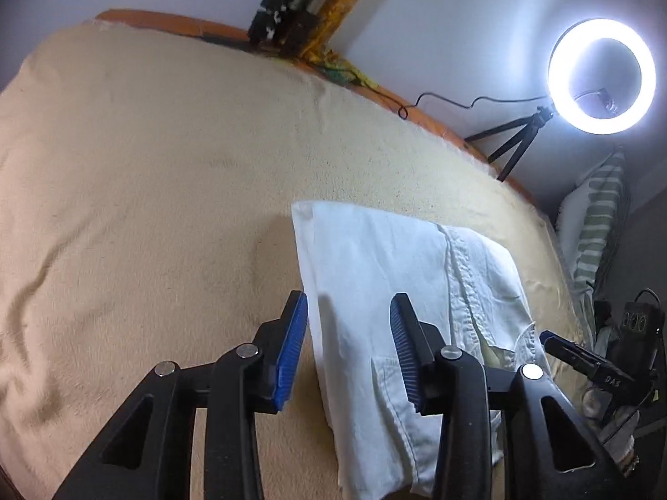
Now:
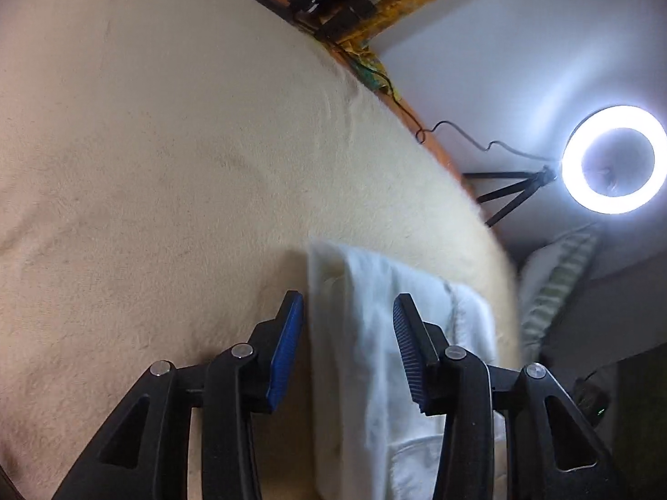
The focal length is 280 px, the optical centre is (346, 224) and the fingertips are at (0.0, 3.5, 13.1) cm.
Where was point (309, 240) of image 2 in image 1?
[294, 206]
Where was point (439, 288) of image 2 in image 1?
[429, 228]
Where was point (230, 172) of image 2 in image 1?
[219, 170]
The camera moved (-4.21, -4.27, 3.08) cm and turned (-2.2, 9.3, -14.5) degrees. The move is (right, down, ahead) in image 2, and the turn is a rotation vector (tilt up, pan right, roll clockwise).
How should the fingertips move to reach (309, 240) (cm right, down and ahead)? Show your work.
Same point in image 1: (294, 206)
Lens distortion: small
Corrected for the turn = (294, 206) rotated by (2.2, -9.3, 14.5) degrees = (253, 175)
Disparity in y = 175 - 240 = -65 px
Pixels from centre = 175 - 224 = -49 px
Depth = (focal length · move down - pixels from centre · move ahead) / disparity = (280 · (-4.27) - (-49) · 3.08) / (-65) = (-1195.6 - (-150.92)) / (-65) = -1044.68 / (-65) = 16.1 cm
Right of the camera = (x - centre x) · depth / focal length = (309 - 346) · 16.1 / 280 = -2.1 cm
Down from the camera = (y - centre y) · depth / focal length = (240 - 224) · 16.1 / 280 = 0.9 cm
Offset = (right, down, depth) - fingertips = (-2.1, 0.9, 16.1) - (0.0, 3.5, 13.1) = (-2.1, -2.6, 3.0) cm
If I closed now, would that point be between the fingertips? no
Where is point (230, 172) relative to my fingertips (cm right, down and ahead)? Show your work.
Same point in image 1: (219, 170)
Lens distortion: too large to triangulate
Depth by eye ≈ 13.4 cm
Right of the camera ≈ -6.0 cm
Down from the camera ≈ -2.7 cm
Offset = (right, down, depth) - fingertips = (-6.0, -2.7, 13.4) - (0.0, 3.5, 13.1) = (-6.0, -6.2, 0.3) cm
If I closed now, would that point be between the fingertips? no
